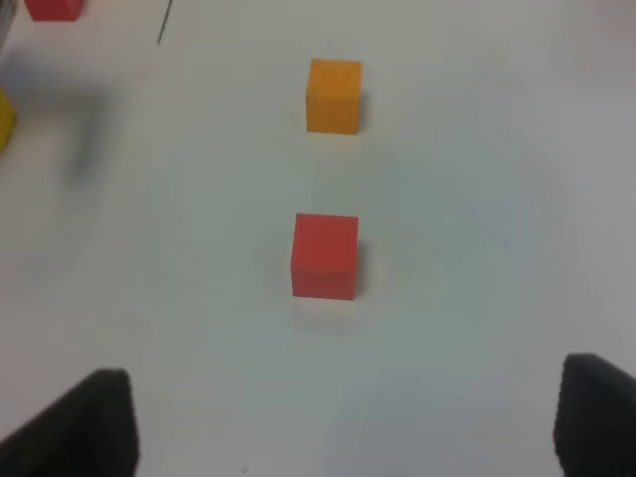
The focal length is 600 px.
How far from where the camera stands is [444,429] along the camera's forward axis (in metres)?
0.350

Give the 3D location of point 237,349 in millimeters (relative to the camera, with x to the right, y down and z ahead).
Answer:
(-52, 68, 377)

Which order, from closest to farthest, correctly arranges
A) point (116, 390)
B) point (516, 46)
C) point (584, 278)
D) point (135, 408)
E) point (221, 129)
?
point (116, 390) → point (135, 408) → point (584, 278) → point (221, 129) → point (516, 46)

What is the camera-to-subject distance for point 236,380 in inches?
14.40

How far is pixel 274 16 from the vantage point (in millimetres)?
574

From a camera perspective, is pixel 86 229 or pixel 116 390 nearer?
pixel 116 390

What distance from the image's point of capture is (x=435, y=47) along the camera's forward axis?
550 millimetres

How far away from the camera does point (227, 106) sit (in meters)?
0.503

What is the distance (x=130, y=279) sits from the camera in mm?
405

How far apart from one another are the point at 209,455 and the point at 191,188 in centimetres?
19.7

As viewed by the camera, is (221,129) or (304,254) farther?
(221,129)

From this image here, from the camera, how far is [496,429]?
1.150 ft

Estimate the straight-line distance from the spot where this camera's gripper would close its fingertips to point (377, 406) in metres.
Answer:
0.249

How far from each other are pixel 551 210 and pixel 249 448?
0.269m

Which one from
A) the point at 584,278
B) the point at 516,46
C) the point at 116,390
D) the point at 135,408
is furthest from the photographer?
the point at 516,46

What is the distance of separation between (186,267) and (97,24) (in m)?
0.288

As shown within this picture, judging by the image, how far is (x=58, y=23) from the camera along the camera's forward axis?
0.563 meters

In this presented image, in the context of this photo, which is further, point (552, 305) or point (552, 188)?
point (552, 188)

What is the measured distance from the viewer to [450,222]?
436 mm

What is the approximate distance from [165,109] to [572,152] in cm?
32.7

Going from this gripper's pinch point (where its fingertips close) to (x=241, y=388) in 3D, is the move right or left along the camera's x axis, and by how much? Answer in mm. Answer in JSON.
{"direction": "left", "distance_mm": 49}

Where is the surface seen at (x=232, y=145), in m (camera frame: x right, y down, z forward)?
(-0.069, -0.074, 0.478)

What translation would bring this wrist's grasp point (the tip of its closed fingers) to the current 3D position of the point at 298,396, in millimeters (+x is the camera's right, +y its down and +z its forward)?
(-15, 63, 240)

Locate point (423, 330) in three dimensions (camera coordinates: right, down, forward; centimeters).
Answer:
(6.6, 5.8, 38.6)

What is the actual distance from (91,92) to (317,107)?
0.196 m

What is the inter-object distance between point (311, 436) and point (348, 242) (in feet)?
0.379

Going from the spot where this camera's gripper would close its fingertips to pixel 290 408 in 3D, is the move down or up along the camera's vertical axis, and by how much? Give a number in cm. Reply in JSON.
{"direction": "down", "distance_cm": 7.0}
